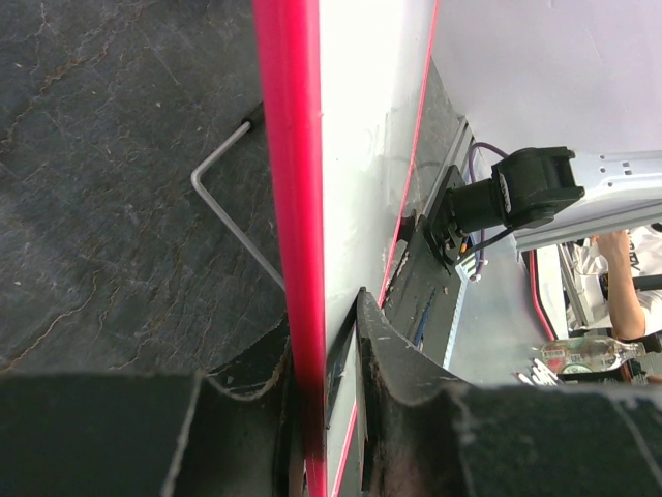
Need to know the nearer one: the surface at (x=43, y=96) or the surface at (x=511, y=88). -> surface at (x=43, y=96)
Work out how far the surface at (x=60, y=57) is from the camera's viewpoint. (Unit: millimeters) Just the number. -> 183
Guess how far the surface at (x=529, y=343) is from the lens. (Unit: millimeters) Just the number. -> 754
280 mm: is the surface at (x=84, y=47) farther than that from the camera? Return a boolean. -> False
The surface at (x=180, y=128) is how far from the camera? (Unit: millimeters) Just the number. -> 228
Estimate how far the surface at (x=84, y=47) lies from the surface at (x=60, y=57) in the physical scene. (Unit: millimeters) Just the number. -> 15
